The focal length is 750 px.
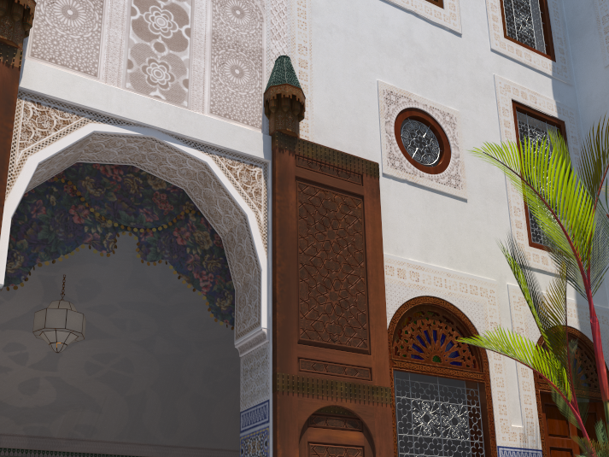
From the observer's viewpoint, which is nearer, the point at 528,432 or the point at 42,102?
the point at 42,102

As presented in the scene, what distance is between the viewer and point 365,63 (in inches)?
160

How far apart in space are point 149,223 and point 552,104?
2.81 metres

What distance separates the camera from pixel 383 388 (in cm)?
322

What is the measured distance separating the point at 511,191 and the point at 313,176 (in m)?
1.40

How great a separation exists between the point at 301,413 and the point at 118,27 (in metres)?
1.79

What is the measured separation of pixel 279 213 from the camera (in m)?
3.30

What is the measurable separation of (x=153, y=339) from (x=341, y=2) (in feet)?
8.60

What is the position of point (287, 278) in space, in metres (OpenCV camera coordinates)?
(-0.07, 0.21, 3.19)

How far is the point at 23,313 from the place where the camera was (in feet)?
16.2

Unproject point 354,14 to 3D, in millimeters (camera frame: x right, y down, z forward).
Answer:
(266, -1122, 4172)

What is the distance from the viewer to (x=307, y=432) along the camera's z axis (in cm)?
295

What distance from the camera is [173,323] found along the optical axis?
5.45 metres

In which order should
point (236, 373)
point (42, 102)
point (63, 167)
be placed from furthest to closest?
point (236, 373) > point (63, 167) > point (42, 102)

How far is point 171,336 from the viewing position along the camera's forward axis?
17.7 feet

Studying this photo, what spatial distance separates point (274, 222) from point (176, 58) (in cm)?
84

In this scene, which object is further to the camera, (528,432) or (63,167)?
(528,432)

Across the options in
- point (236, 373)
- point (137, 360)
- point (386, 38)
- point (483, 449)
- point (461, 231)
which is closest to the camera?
point (483, 449)

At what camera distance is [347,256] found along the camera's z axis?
3.41 metres

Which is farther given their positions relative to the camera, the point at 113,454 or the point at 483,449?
the point at 113,454

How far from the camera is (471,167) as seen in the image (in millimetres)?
4207

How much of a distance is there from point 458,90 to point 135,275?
2.60 m

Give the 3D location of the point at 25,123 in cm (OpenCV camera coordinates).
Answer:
(-105, -39, 293)
